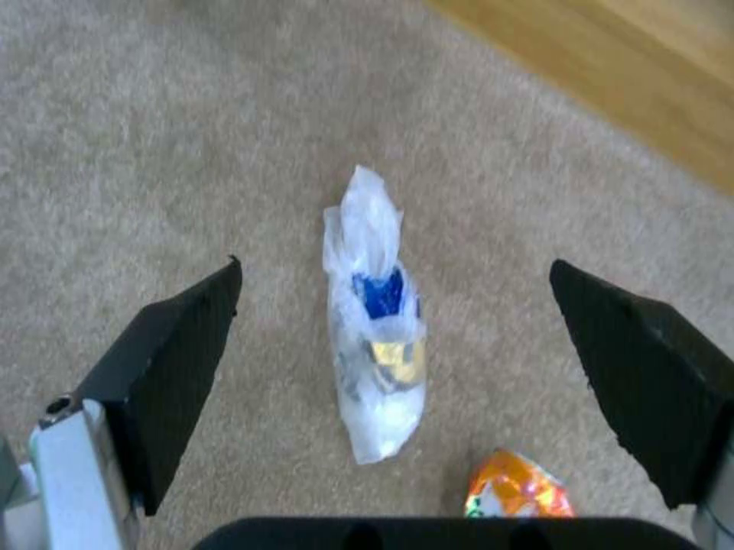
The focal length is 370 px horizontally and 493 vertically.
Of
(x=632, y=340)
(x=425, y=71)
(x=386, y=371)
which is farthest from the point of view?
(x=425, y=71)

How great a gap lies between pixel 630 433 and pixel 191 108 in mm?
378

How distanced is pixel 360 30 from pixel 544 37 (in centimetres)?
22.9

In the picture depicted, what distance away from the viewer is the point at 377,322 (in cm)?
24.9

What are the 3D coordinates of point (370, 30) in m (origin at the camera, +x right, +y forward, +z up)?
(0.003, 0.446, 0.223)

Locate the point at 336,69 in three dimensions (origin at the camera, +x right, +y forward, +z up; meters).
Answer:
(-0.035, 0.408, 0.171)

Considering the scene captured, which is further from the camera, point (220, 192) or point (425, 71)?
point (425, 71)

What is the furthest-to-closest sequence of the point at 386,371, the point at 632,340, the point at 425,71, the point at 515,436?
the point at 425,71
the point at 515,436
the point at 386,371
the point at 632,340

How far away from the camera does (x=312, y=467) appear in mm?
264

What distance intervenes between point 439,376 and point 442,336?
0.028 m

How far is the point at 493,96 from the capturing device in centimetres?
45.4

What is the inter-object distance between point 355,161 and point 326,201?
1.90 inches

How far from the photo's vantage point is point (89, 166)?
12.01 inches

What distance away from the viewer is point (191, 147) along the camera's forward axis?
33.3cm

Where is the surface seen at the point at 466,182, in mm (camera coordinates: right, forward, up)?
(105, 391, 74)

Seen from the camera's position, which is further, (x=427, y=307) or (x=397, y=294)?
(x=427, y=307)

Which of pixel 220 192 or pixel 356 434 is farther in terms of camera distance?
pixel 220 192

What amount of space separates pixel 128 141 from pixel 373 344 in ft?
0.845

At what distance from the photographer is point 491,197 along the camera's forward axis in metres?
0.392

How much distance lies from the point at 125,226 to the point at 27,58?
0.161m

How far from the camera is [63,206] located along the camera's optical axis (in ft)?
0.947

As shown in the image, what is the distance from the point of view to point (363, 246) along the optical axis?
273 millimetres

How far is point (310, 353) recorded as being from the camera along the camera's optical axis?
0.292 metres
